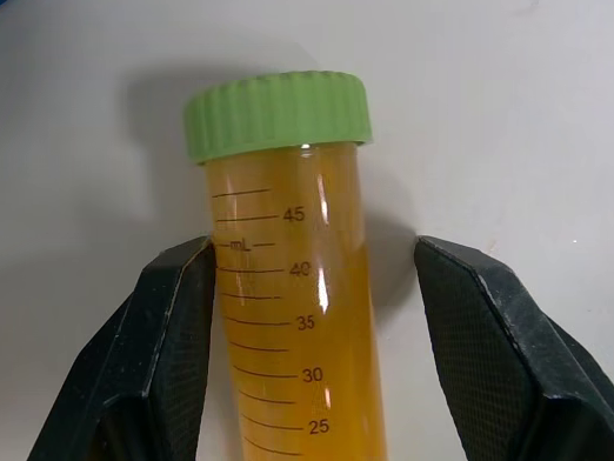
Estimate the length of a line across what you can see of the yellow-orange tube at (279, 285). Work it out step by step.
Physical size ≈ 3.2 cm
Endpoints: (217, 288), (370, 281)
Apparent size = √((370 - 217)² + (288 - 281)²) = 153 px
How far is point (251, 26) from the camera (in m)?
0.108
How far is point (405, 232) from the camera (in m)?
0.106
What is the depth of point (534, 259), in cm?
10.6
